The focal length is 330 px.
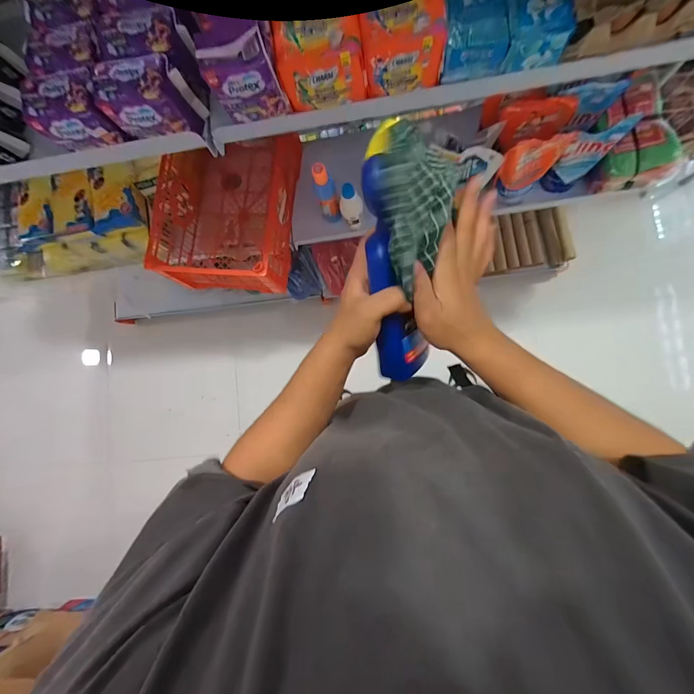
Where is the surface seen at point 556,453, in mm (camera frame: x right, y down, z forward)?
(131, 66, 205)

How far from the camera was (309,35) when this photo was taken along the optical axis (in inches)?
15.25

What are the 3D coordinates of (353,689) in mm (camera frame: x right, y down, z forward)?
(3, 136, 130)

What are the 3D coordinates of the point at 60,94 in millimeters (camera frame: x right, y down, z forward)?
(-377, -332, 431)

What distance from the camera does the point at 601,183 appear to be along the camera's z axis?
0.738 metres

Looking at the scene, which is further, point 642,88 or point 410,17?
point 642,88

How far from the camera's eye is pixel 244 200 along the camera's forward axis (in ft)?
2.802

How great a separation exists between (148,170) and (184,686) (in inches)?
37.52

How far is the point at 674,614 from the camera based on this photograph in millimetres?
131

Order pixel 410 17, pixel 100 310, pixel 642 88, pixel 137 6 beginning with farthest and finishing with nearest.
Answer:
pixel 100 310 > pixel 642 88 > pixel 137 6 > pixel 410 17

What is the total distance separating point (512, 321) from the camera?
157.5cm

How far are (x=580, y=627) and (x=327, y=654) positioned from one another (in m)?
0.106

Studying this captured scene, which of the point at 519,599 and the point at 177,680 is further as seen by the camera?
the point at 519,599

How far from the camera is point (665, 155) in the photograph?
2.256 ft

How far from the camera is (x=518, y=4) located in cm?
38.3

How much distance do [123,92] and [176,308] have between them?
2.414 ft

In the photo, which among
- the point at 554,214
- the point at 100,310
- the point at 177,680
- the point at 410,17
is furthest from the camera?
the point at 100,310

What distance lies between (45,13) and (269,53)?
0.338 m

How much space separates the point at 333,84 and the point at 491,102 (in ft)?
1.543

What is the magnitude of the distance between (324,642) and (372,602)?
28mm

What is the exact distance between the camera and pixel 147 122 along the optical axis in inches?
17.72

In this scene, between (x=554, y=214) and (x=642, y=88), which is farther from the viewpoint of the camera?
(x=554, y=214)

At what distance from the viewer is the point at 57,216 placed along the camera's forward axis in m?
0.817
